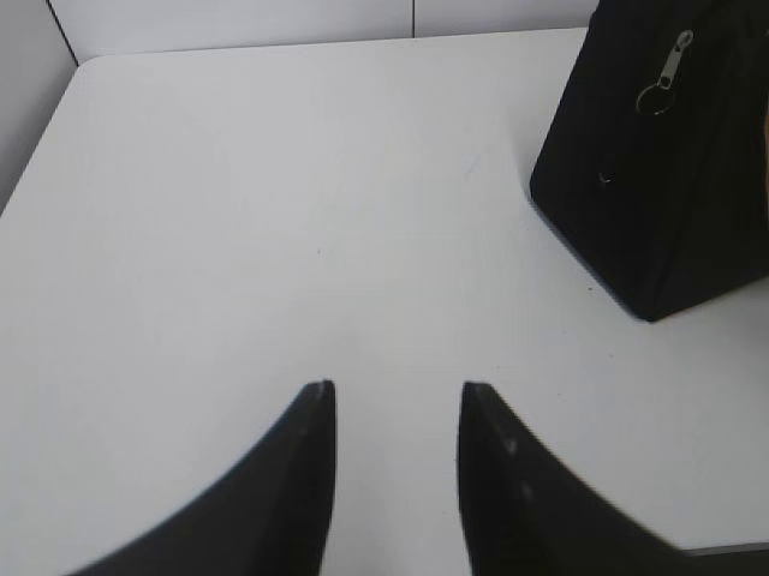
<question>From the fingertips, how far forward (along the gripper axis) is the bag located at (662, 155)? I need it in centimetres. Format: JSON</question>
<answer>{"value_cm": 26.3}</answer>
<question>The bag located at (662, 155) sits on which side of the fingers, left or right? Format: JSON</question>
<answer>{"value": "right"}</answer>
